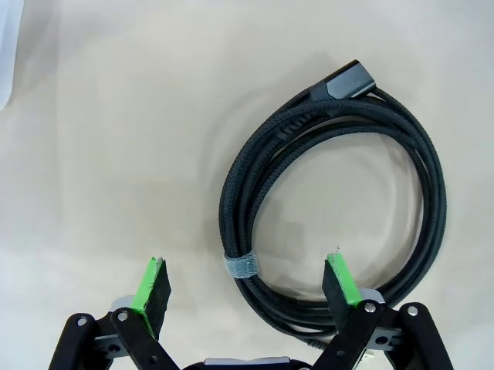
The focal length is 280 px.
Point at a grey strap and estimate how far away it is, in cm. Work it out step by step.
Position in the image: (243, 264)
Opposite edges: (226, 268), (257, 262)
Size in the image = √((257 - 226)² + (268 - 262)²) = 32 px
Real size ≈ 1.7 cm
Depth = focal length × real size / size in the image = 280 × 1.7 / 32 = 14.9 cm
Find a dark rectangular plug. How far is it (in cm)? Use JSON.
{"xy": [344, 80], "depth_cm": 12.6}
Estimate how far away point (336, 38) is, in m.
0.13
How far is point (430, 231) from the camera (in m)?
0.15
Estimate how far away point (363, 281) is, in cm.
16.6
